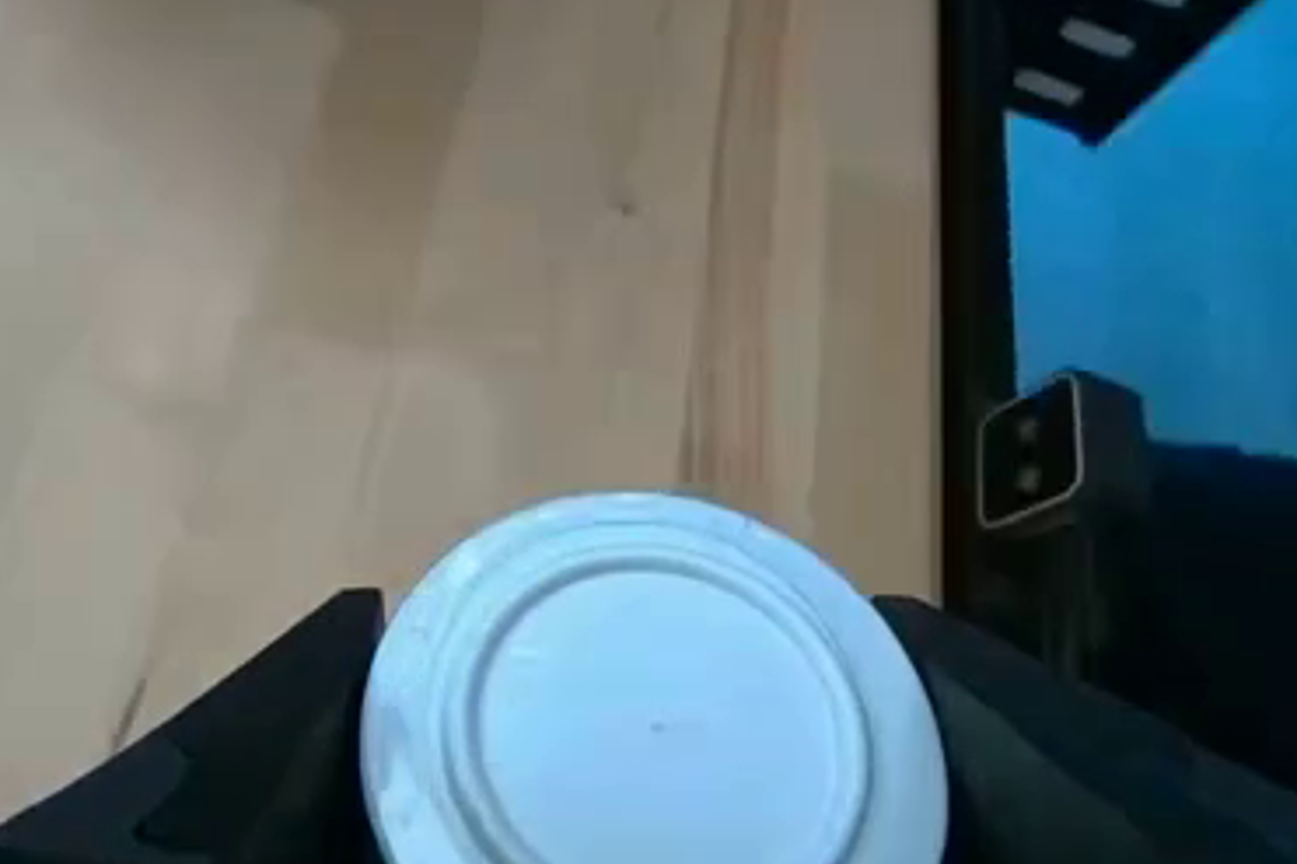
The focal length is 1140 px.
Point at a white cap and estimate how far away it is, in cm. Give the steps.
Pixel: (648, 739)
Opposite edges: (360, 741), (944, 806)
Size in the image = √((944 − 360)² + (806 − 741)²) = 588 px
True size ≈ 4.2 cm
Depth = focal length × true size / size in the image = 1140 × 4.2 / 588 = 8.1 cm
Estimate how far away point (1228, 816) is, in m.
0.064
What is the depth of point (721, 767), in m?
0.079
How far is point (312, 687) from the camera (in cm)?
8.4
